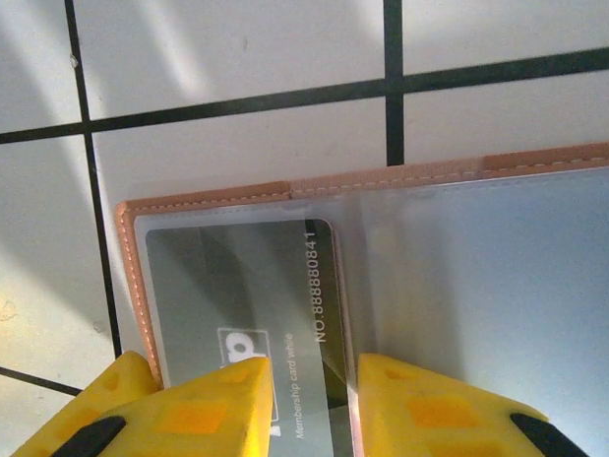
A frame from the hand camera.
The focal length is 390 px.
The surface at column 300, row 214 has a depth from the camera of 9cm.
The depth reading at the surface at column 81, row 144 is 13cm.
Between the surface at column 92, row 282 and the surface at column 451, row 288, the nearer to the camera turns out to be the surface at column 451, row 288.
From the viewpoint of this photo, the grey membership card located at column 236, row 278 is 10cm away.
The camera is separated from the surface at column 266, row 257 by 10cm.
